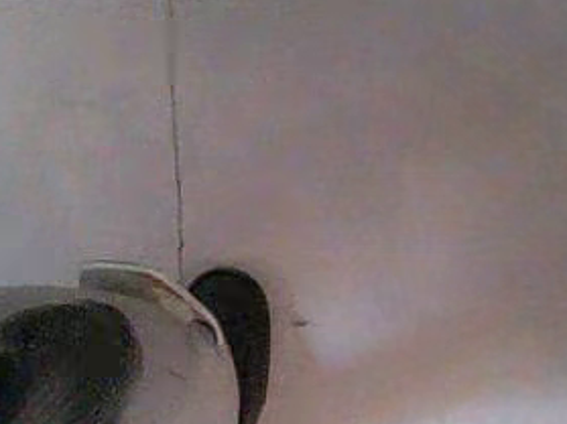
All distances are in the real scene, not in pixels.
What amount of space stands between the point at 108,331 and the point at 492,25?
0.54 m

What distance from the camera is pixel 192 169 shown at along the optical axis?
0.59 m

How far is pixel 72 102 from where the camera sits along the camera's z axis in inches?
23.22

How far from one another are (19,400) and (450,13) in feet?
1.82

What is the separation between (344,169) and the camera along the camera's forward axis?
0.59m

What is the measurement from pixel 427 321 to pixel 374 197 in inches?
3.92

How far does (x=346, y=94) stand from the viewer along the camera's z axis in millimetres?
591

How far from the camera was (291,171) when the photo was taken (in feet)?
1.95

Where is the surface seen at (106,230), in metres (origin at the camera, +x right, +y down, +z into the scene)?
(-0.127, 0.014, 0.595)

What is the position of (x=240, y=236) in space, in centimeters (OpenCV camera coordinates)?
(-3.1, 1.9, 59.8)

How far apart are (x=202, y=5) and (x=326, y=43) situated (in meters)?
0.09

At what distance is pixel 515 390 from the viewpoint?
606 millimetres

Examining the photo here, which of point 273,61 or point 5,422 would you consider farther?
point 273,61

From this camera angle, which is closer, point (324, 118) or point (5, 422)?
point (5, 422)

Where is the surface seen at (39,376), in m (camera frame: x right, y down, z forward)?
(-0.024, 0.016, 0.081)

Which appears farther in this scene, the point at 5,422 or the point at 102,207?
the point at 102,207

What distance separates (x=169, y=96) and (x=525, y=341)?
0.32 metres

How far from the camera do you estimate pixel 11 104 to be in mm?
588

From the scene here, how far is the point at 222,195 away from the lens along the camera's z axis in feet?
1.95

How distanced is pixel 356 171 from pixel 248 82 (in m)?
0.10

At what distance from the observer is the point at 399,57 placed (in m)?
0.59
